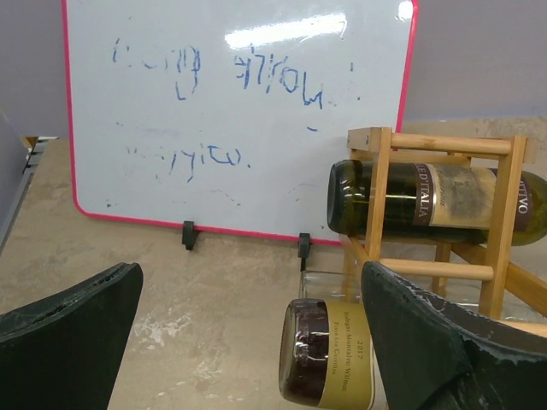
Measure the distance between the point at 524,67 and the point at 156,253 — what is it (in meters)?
0.644

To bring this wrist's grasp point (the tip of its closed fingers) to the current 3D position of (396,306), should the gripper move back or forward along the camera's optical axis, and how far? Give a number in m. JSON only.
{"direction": "back", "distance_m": 0.038}

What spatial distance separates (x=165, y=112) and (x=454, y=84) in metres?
0.471

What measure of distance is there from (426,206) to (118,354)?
280 millimetres

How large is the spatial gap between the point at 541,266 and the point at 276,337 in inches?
14.36

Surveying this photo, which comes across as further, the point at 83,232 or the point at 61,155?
the point at 61,155

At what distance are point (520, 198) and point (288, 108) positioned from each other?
254 millimetres

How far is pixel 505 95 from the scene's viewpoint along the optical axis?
639 mm

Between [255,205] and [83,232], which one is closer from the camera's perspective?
[255,205]

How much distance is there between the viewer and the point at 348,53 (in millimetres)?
414

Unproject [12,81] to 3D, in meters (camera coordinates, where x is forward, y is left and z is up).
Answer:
(0.550, 0.398, 0.188)

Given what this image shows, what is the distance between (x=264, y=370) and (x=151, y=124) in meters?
0.325

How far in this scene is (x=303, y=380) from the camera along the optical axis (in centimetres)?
23.9

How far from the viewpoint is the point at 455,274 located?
299 mm

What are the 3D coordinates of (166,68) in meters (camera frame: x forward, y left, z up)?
(0.445, 0.131, 0.166)

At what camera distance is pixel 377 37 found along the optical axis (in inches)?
16.01

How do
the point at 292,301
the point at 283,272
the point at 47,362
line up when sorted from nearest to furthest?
1. the point at 47,362
2. the point at 292,301
3. the point at 283,272

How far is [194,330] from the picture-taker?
430mm

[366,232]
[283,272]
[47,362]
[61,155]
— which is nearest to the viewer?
[47,362]

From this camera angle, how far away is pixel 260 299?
455mm

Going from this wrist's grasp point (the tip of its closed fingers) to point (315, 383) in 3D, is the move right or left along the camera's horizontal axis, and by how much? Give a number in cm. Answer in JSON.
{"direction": "right", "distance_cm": 3.7}

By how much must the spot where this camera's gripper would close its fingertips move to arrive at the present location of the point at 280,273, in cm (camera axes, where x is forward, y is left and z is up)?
(32.8, -1.9, -6.3)

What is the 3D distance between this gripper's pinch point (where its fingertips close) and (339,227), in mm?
214

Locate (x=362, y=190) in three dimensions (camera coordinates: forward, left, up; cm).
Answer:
(33.5, -8.1, 1.3)

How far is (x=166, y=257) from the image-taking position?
19.24 inches

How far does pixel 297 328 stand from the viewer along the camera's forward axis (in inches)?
9.83
